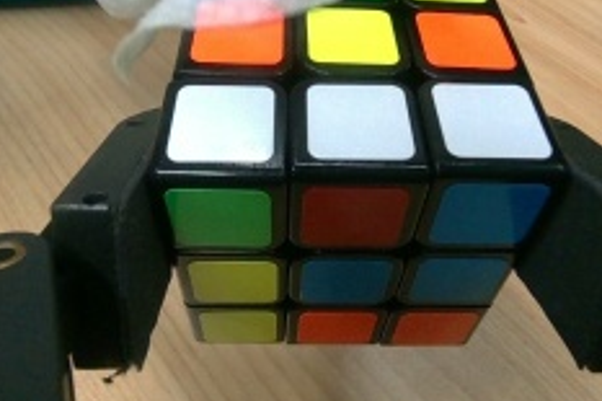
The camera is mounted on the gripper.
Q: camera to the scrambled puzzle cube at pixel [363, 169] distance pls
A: 7.3 cm
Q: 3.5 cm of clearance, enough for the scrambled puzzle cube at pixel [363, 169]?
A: no
